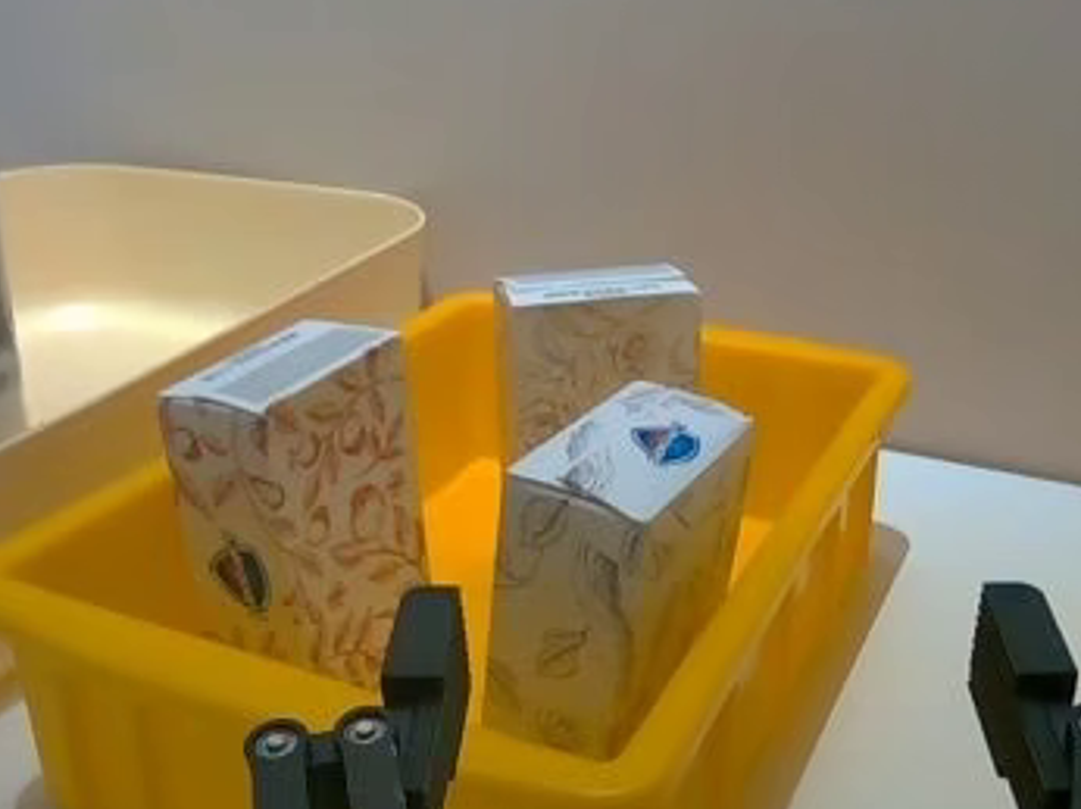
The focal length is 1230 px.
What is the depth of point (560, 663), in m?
0.277
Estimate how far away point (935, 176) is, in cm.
47.7
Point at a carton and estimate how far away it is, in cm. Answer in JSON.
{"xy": [285, 441], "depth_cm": 30.5}
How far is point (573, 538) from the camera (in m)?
0.263
